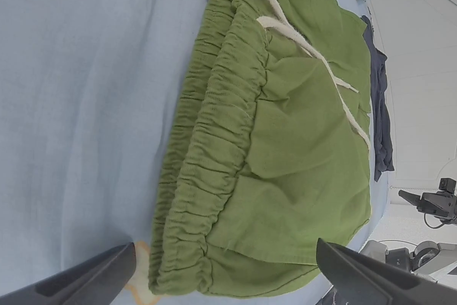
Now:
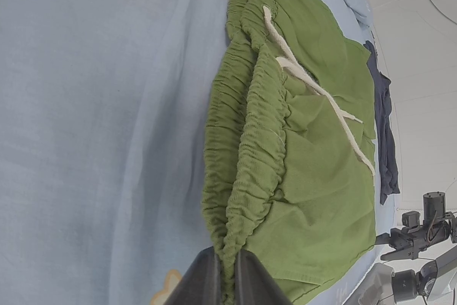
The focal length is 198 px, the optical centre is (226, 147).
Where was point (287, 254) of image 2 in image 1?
[274, 227]
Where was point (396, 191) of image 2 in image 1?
[390, 168]
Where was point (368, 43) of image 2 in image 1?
[364, 17]
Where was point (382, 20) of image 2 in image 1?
out of view
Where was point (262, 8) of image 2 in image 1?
out of view
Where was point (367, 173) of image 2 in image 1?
[362, 147]
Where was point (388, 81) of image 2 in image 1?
[384, 57]
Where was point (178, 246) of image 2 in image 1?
[144, 216]
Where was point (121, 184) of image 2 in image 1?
[73, 140]
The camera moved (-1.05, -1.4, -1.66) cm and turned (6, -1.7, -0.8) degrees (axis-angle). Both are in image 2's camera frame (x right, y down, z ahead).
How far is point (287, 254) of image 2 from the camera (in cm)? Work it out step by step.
In image 1: (274, 227)
Lens distortion: too large to triangulate
Estimated depth ≈ 12.7 cm
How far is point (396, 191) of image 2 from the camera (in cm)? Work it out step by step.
In image 1: (390, 168)
Lens distortion: too large to triangulate
Estimated depth ≈ 53.6 cm
